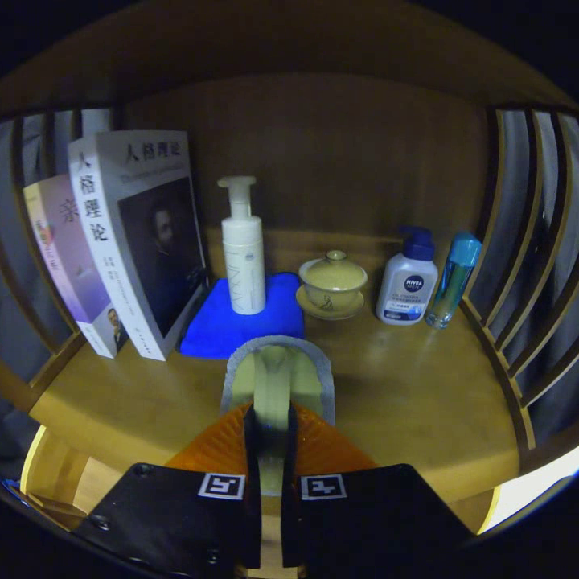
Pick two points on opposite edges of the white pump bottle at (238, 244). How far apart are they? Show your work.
Real size: about 4.0 cm
Opposite edges: (224, 246), (262, 243)
Apparent size = sqrt((262 - 224)^2 + (246 - 243)^2) = 38 px
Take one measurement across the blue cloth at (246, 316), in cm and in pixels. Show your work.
Real size: about 12.8 cm
Opposite edges: (191, 322), (301, 311)
Apparent size = sqrt((301 - 191)^2 + (322 - 311)^2) = 111 px
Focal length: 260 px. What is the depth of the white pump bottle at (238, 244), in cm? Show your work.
Depth = focal length * real size / apparent size = 260 * 4.0 / 38 = 27.4 cm
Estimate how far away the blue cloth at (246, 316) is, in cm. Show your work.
Depth = focal length * real size / apparent size = 260 * 12.8 / 111 = 30.0 cm
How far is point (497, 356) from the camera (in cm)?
22.6
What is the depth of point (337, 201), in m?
0.31
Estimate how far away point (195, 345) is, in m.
0.27
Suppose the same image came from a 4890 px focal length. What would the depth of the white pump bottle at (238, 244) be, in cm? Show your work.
Depth = focal length * real size / apparent size = 4890 * 4.0 / 38 = 514.7 cm
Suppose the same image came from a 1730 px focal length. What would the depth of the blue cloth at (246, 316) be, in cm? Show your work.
Depth = focal length * real size / apparent size = 1730 * 12.8 / 111 = 199.5 cm
